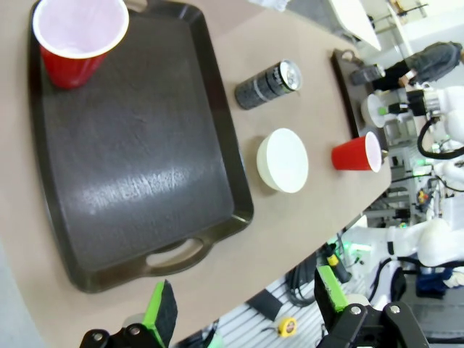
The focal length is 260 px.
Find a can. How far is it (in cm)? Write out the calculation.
Location: (268, 85)
Endpoints: (261, 71), (273, 99)
Apparent span = sqrt((273 - 261)^2 + (99 - 71)^2) = 30 px
Physical span: about 4.9 cm
Depth = focal length * physical span / apparent span = 260 * 4.9 / 30 = 42.5 cm
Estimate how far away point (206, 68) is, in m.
0.41
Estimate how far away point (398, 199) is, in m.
2.04
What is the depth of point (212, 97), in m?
0.41
